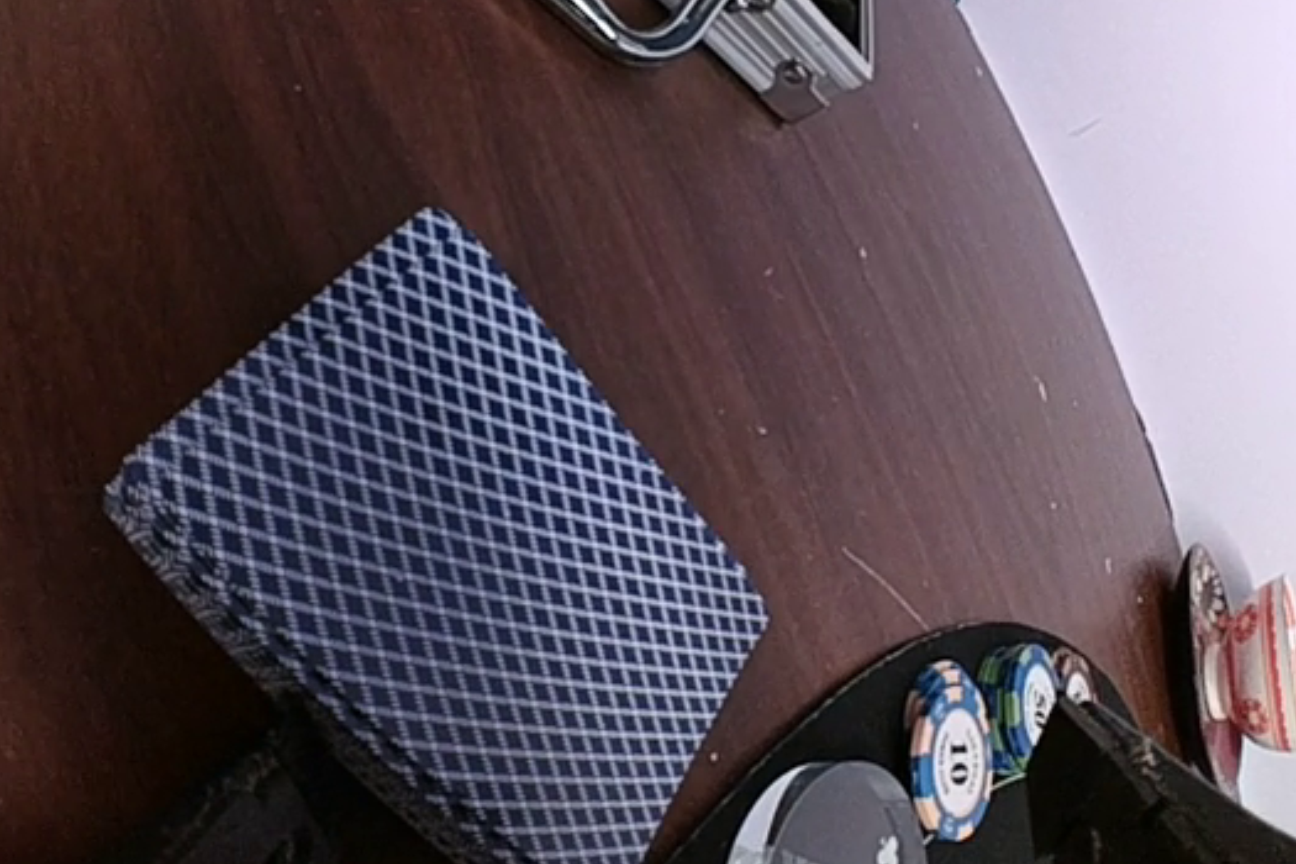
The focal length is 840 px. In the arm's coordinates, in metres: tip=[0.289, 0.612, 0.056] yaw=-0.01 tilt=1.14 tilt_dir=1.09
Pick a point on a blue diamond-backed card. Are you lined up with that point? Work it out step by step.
Blue diamond-backed card: at (403, 512)
Spot straight below the gripper: (592, 768)
Offset right in the image ≈ -0.031 m
Offset up in the image ≈ 0.031 m
Image right, in the arm's axes = (cos(yaw), sin(yaw)) = (cos(-0.01), sin(-0.01)) = (1.000, -0.010)
Image up, in the arm's axes = (-sin(yaw), cos(yaw)) = (0.010, 1.000)
Move = offset right × image right + offset up × image up = -0.031 × (1.000, -0.010) + 0.031 × (0.010, 1.000) = (-0.031, 0.031) m
New position = tip + move = (0.289, 0.612) + (-0.031, 0.031) = (0.258, 0.643) m
Distance to move = √((-0.031)² + 0.031²) = 0.044 m
Lined up (within 0.02 m)? 0.044 ≥ 0.02, so no
